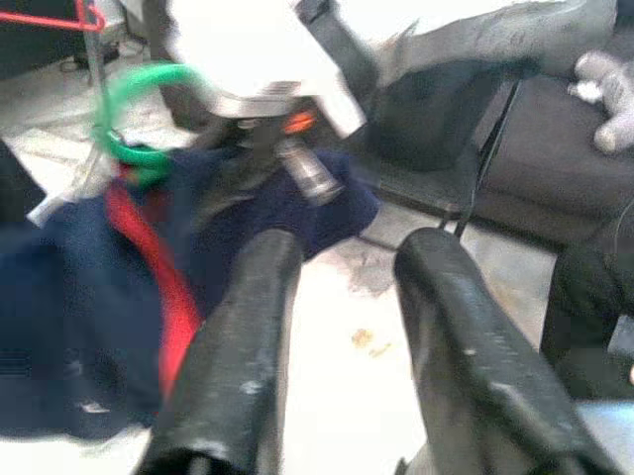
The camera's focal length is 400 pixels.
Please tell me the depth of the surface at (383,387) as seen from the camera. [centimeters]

91.0

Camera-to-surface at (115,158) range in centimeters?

19.9

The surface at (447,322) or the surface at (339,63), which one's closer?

surface at (447,322)

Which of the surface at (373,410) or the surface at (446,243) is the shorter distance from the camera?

surface at (446,243)

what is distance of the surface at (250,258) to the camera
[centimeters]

8.2

